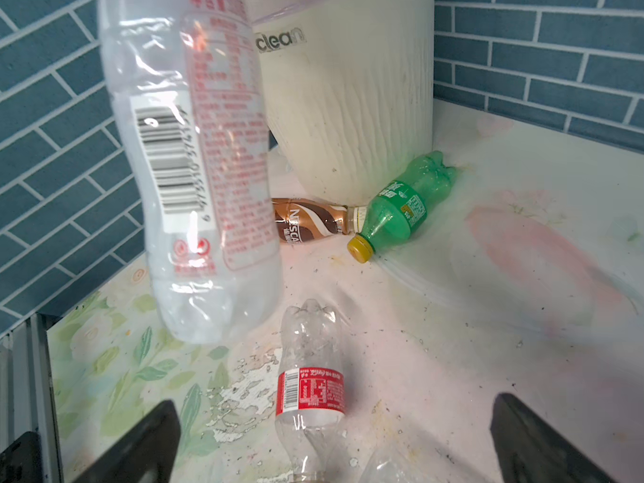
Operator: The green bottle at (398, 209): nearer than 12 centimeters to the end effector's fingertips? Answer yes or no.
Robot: no
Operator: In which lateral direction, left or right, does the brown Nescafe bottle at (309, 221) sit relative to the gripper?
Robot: left
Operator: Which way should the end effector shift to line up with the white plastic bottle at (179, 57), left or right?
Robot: left
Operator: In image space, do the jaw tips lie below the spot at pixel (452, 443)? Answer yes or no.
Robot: no
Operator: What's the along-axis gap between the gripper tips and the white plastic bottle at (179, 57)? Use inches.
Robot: 2.5 inches
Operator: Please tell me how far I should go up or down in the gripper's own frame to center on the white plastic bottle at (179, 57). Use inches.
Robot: up 3.4 inches
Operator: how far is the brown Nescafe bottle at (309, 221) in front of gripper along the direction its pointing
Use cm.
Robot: 31.5 centimeters
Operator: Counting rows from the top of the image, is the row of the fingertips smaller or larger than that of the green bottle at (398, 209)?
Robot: larger
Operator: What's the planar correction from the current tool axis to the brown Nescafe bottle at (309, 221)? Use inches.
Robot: left 0.9 inches, down 3.6 inches
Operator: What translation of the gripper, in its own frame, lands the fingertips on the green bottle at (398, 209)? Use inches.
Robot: right 3.2 inches, down 2.3 inches, forward 10.9 inches
